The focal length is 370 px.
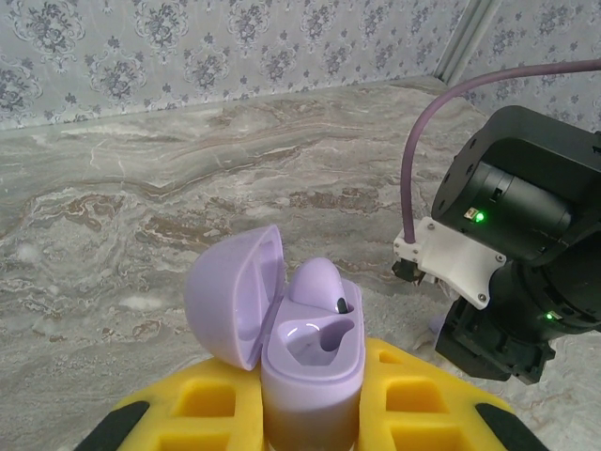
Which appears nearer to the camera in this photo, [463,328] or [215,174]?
[463,328]

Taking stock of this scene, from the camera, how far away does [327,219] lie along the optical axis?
16.78 inches

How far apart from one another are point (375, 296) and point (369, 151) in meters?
0.242

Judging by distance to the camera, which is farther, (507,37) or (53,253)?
(507,37)

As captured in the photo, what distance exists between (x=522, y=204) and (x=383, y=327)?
0.667ft

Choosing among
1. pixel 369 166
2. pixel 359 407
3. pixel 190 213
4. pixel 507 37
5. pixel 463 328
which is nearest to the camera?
pixel 359 407

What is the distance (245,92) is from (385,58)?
0.294 metres

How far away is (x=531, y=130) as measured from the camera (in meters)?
0.171

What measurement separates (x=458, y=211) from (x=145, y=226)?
0.295 meters

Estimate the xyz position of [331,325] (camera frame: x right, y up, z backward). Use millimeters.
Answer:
(6, -21, -79)

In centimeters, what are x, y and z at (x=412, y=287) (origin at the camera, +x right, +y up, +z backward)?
(11.3, -6.4, -38.8)

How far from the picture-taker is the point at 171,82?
0.495 m

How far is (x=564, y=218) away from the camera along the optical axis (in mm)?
176

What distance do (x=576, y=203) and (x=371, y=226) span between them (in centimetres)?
26.6

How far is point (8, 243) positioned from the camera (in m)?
0.320

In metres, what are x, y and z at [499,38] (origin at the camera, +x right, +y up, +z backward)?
(0.379, 0.367, -0.713)

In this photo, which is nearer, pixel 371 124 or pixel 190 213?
pixel 190 213

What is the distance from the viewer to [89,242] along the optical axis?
0.338 m

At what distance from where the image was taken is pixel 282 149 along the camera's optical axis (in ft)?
1.613

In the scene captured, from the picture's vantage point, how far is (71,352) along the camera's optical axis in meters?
0.275

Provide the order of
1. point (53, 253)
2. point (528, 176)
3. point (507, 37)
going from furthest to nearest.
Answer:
1. point (507, 37)
2. point (53, 253)
3. point (528, 176)

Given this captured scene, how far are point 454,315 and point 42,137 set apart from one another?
461 millimetres

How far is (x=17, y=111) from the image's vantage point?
1.371ft
